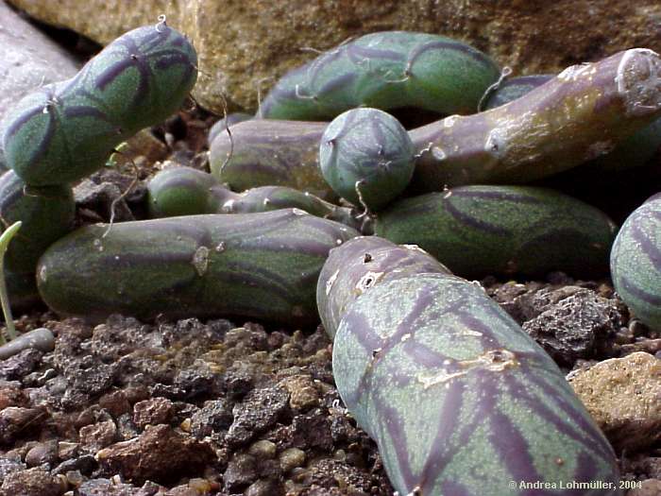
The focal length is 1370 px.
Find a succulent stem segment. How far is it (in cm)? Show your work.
Location: (193, 265)
Edges: (37, 277), (357, 234)
Size in pixels = √((357 − 37)² + (277 − 234)²) = 323 px
Actual size ≈ 6.5 cm
Distance from the camera = focal length × actual size / size in pixels = 1370 × 6.5 / 323 = 27.6 cm
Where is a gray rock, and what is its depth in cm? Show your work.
Location: (575, 326)
Edges: (533, 337), (618, 314)
Size in pixels = √((618 − 533)² + (337 − 314)²) = 88 px
Actual size ≈ 1.5 cm
Distance from the camera = focal length × actual size / size in pixels = 1370 × 1.5 / 88 = 23.4 cm
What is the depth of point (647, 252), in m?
0.234
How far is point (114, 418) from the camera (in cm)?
23.1
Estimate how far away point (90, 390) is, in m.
0.234
